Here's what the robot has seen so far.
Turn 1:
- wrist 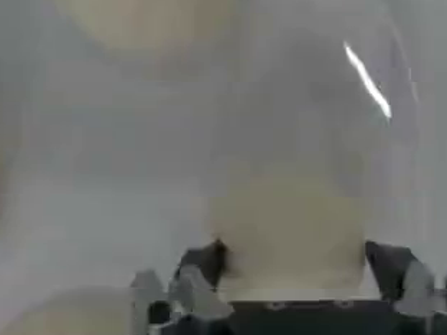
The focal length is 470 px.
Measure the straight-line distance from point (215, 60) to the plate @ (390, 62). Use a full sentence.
From point (215, 60) to the plate @ (390, 62) it is 3.9 inches.
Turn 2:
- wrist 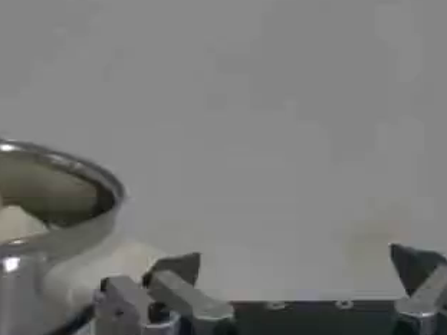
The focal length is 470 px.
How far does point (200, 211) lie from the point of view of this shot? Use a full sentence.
The estimated depth of point (200, 211) from the camera is 26.9 inches.
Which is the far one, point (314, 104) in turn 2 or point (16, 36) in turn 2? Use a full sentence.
Seen from the camera, of point (314, 104) in turn 2 and point (16, 36) in turn 2 the further one is point (16, 36) in turn 2.
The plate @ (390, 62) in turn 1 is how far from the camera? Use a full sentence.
The estimated depth of the plate @ (390, 62) in turn 1 from the camera is 9.8 inches.
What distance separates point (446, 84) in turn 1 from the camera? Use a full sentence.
Point (446, 84) in turn 1 has a depth from the camera of 10.5 inches.
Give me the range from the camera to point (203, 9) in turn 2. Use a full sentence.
Point (203, 9) in turn 2 sits 24.6 inches from the camera.
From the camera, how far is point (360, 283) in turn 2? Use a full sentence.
The distance from the camera to point (360, 283) in turn 2 comes out to 25.3 inches.
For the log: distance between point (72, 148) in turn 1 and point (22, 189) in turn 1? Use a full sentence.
As the crow flies, point (72, 148) in turn 1 to point (22, 189) in turn 1 is 1.0 inches.
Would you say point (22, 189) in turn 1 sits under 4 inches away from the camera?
No
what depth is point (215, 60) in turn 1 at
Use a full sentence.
The camera depth at point (215, 60) in turn 1 is 8.9 inches.
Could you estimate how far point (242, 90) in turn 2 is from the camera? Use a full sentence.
Looking through the camera, point (242, 90) in turn 2 is about 24.9 inches away.
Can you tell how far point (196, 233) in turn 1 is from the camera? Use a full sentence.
The estimated depth of point (196, 233) in turn 1 from the camera is 8.9 inches.
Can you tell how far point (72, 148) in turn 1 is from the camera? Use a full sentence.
Point (72, 148) in turn 1 is at a depth of 8.4 inches.
